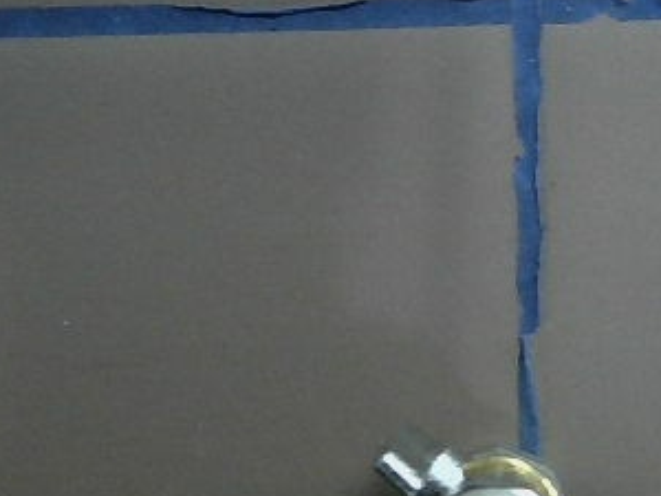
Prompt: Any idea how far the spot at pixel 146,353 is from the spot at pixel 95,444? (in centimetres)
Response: 3.5 centimetres.

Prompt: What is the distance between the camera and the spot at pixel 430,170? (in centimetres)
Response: 33.0 centimetres.

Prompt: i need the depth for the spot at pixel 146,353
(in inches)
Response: 13.6 inches.

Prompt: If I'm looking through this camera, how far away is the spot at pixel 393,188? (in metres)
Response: 0.332 metres.

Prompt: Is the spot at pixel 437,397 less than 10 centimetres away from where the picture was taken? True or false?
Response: False.

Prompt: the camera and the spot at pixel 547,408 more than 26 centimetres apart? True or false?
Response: True.

